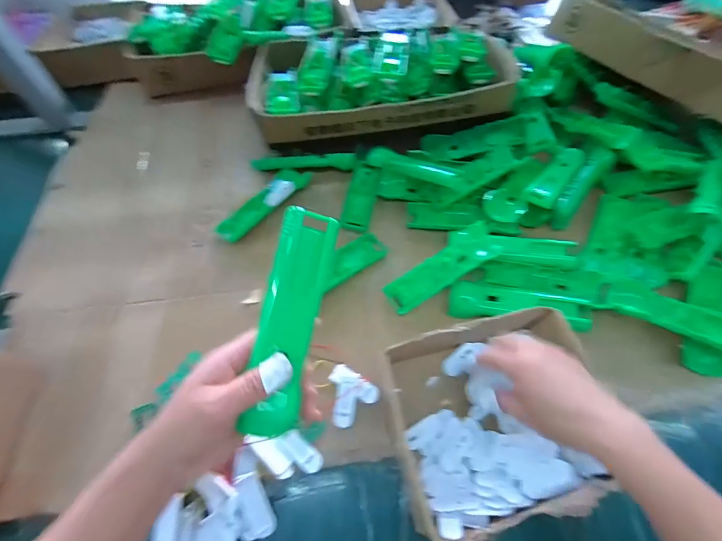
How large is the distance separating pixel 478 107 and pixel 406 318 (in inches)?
14.25

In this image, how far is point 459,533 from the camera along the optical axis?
32.2cm

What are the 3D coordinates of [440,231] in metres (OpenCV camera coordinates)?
(0.114, -0.056, 0.511)

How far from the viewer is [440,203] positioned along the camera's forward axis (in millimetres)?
516

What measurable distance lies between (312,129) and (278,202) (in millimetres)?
133

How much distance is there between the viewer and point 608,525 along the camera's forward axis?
35.2cm

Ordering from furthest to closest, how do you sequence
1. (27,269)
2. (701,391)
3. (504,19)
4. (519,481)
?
(504,19), (27,269), (701,391), (519,481)

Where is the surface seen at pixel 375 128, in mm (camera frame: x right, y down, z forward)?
(24, -231, 573)

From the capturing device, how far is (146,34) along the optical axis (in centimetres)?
68.9

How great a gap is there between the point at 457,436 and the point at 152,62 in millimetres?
804

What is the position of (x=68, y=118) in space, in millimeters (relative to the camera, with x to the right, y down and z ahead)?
(-552, -288, 670)

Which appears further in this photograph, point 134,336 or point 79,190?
point 79,190

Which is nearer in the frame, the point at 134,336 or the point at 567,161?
the point at 134,336

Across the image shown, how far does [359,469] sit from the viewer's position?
374 mm

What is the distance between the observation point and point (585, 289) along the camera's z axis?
0.458 m

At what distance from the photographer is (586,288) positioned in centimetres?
45.8

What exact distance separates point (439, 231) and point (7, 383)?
1.705 ft

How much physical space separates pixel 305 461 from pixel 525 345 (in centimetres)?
25.0

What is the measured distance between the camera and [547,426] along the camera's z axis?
269 millimetres

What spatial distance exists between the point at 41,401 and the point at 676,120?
1024 mm

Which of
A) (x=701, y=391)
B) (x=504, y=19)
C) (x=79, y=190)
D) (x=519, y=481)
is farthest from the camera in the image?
(x=504, y=19)

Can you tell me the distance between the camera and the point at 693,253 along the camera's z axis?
1.516 feet

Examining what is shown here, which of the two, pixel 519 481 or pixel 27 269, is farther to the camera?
pixel 27 269
